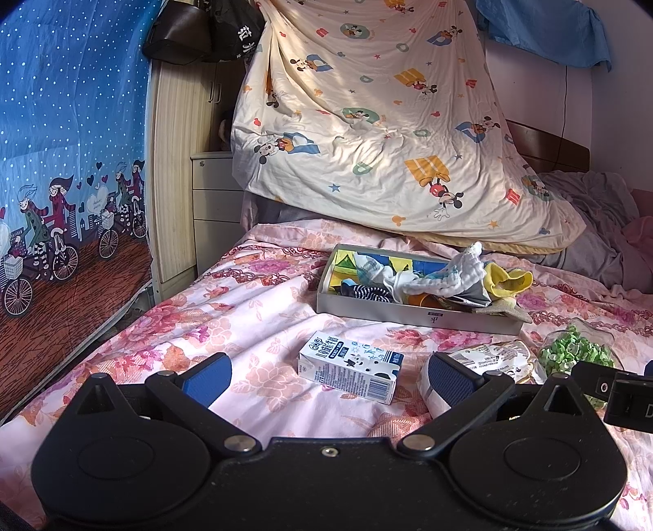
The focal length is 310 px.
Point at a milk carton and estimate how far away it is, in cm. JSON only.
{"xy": [350, 367], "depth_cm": 32.6}
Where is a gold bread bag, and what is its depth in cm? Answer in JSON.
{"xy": [485, 355], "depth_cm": 30.7}
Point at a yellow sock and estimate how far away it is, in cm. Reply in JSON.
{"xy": [508, 282], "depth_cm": 44.5}
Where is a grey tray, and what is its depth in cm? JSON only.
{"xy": [416, 316], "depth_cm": 46.3}
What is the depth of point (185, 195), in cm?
116.4
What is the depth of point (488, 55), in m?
1.129
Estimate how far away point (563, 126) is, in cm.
113.4
